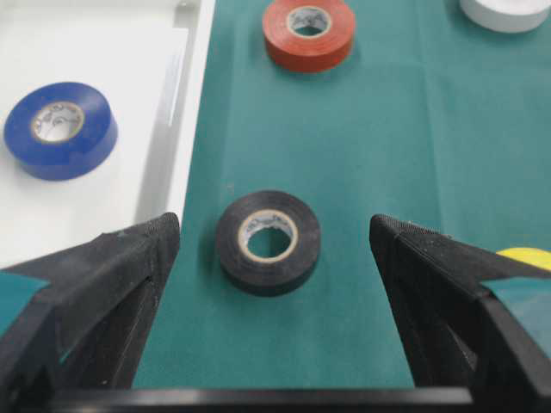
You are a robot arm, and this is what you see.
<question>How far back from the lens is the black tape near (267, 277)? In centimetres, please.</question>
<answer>32.5</answer>
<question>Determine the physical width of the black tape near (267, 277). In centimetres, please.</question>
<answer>6.3</answer>
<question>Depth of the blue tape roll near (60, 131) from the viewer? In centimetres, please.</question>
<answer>40.3</answer>
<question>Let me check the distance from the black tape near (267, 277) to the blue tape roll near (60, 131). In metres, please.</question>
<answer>0.197</answer>
